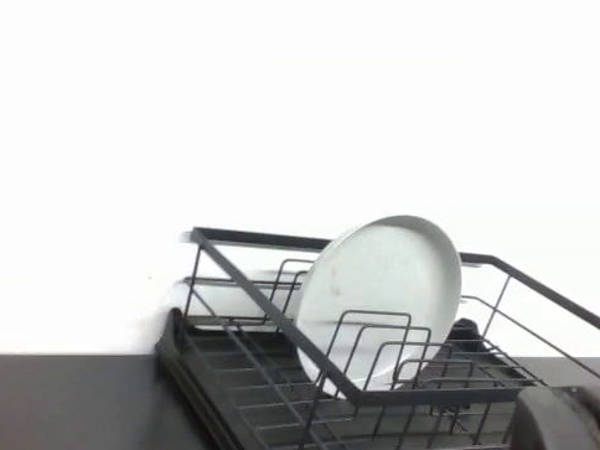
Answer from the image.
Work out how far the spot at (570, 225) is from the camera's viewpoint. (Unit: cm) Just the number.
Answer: 102.4
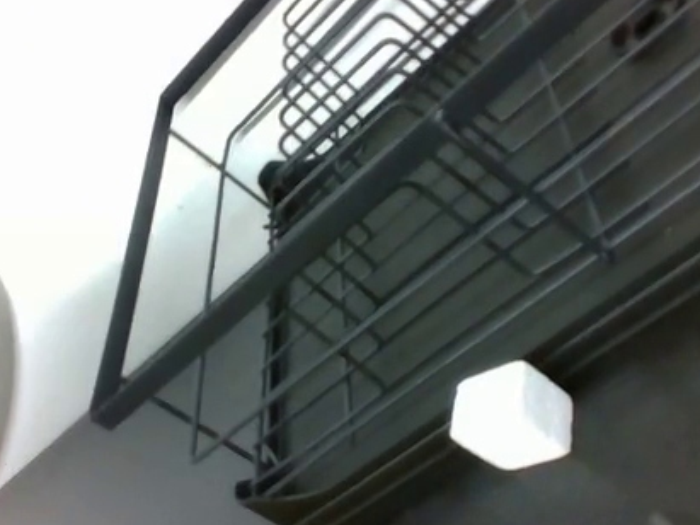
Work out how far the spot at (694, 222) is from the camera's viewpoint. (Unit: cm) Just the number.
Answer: 42.3
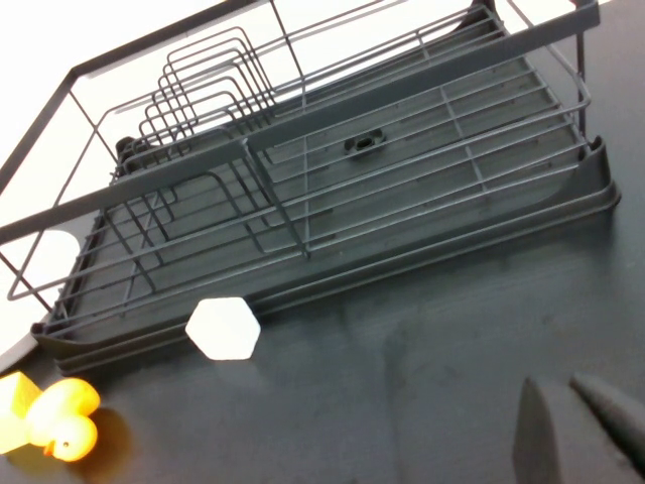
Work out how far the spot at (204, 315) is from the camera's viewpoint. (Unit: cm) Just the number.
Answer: 41.5
